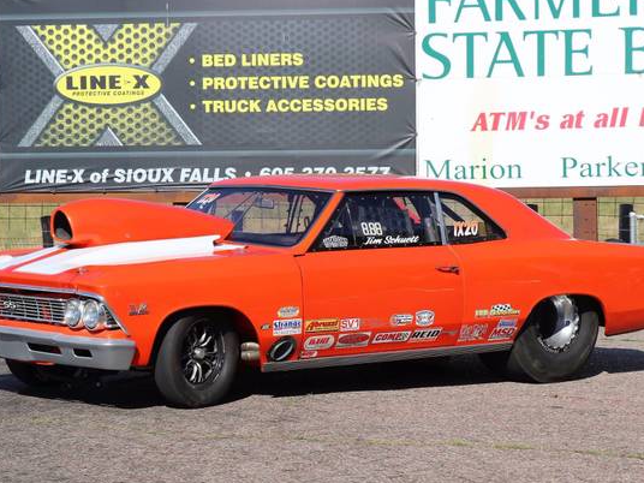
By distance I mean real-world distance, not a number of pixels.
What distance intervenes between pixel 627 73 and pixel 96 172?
591 cm

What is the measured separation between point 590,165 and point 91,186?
550 cm

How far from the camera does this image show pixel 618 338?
12015 millimetres

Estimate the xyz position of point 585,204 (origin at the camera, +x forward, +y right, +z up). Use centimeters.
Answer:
(1511, 292, 41)

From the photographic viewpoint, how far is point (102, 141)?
1509 centimetres

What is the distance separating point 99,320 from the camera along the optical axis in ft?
24.3

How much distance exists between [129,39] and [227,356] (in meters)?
7.88

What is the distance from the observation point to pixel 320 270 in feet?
26.6

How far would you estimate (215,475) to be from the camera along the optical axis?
612cm

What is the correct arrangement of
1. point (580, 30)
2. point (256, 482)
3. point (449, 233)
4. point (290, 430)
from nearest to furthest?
point (256, 482), point (290, 430), point (449, 233), point (580, 30)

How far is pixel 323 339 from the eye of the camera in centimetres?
813

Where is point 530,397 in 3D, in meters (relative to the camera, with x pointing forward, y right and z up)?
(8.54, 1.30, -0.97)

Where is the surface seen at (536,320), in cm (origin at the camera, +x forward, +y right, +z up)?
(922, 145, -53)

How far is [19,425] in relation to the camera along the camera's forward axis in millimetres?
7316

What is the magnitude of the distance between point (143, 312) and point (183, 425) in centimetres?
66

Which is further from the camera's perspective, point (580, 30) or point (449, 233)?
point (580, 30)

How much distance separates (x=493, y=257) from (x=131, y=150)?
7.13 meters

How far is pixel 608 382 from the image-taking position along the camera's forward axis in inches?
363

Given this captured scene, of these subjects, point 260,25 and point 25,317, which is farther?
point 260,25

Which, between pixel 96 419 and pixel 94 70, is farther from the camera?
pixel 94 70

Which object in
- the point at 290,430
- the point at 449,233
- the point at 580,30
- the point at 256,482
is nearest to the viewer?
the point at 256,482

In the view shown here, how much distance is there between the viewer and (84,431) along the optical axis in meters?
7.13

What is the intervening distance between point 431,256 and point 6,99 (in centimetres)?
799
